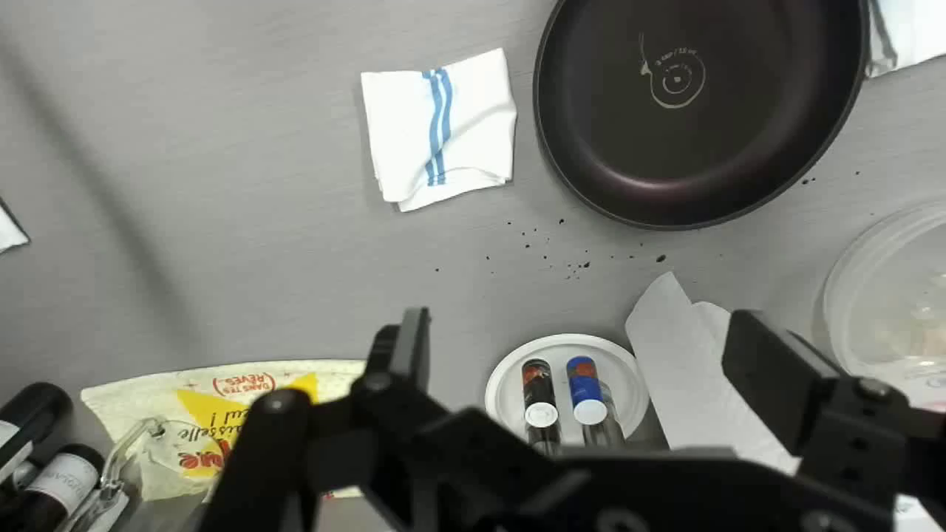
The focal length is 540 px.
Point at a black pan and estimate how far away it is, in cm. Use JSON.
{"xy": [746, 125], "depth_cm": 58.3}
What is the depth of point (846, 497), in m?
0.079
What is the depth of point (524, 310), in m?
0.719
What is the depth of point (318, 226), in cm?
68.1
